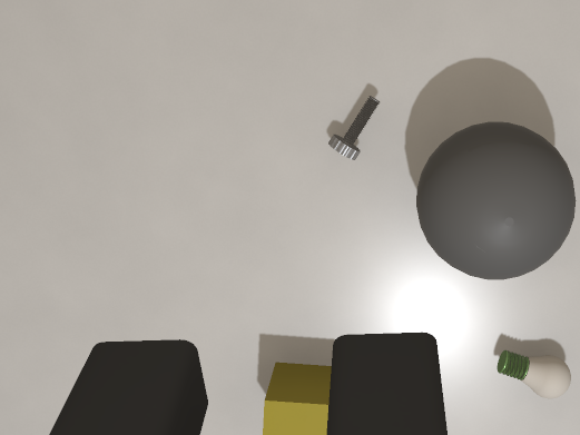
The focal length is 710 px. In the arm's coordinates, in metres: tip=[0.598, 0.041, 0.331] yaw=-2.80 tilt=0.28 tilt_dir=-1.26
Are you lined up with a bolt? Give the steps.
Bolt: at (354, 131)
Spot straight below the gripper: (343, 123)
Error right in the picture: about 0.005 m
Error up in the picture: about -0.003 m
Picture right, in the arm's axes = (cos(yaw), sin(yaw)) = (cos(-2.80), sin(-2.80)) = (-0.942, -0.335)
Picture up, in the arm's axes = (-sin(yaw), cos(yaw)) = (0.335, -0.942)
Move = error right * picture right + error up * picture up = 0.005 * (-0.942, -0.335) + (-0.003) * (0.335, -0.942) = (-0.006, 0.001) m
New position = tip + move = (0.598, 0.041) + (-0.006, 0.001) = (0.592, 0.042) m
Distance to move = sqrt((-0.006)^2 + 0.001^2) = 0.006 m
Lined up (within 0.02 m)? 0.006 < 0.02, so yes
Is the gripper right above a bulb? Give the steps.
Bulb: at (537, 373)
Spot straight below the gripper: (343, 123)
Error right in the picture: about 0.089 m
Error up in the picture: about -0.120 m
Picture right, in the arm's axes = (cos(yaw), sin(yaw)) = (cos(-2.80), sin(-2.80)) = (-0.942, -0.335)
Picture up, in the arm's axes = (-sin(yaw), cos(yaw)) = (0.335, -0.942)
Move = error right * picture right + error up * picture up = 0.089 * (-0.942, -0.335) + (-0.120) * (0.335, -0.942) = (-0.124, 0.083) m
New position = tip + move = (0.598, 0.041) + (-0.124, 0.083) = (0.474, 0.124) m
Distance to move = sqrt((-0.124)^2 + 0.083^2) = 0.149 m
Lined up (within 0.02 m)? 0.149 >= 0.02, so no
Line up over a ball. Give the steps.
Ball: at (495, 200)
Spot straight below the gripper: (343, 123)
Error right in the picture: about 0.059 m
Error up in the picture: about -0.022 m
Picture right, in the arm's axes = (cos(yaw), sin(yaw)) = (cos(-2.80), sin(-2.80)) = (-0.942, -0.335)
Picture up, in the arm's axes = (-sin(yaw), cos(yaw)) = (0.335, -0.942)
Move = error right * picture right + error up * picture up = 0.059 * (-0.942, -0.335) + (-0.022) * (0.335, -0.942) = (-0.063, 0.001) m
New position = tip + move = (0.598, 0.041) + (-0.063, 0.001) = (0.535, 0.042) m
Distance to move = sqrt((-0.063)^2 + 0.001^2) = 0.063 m
Lined up already (within 0.02 m)? 0.063 >= 0.02, so no
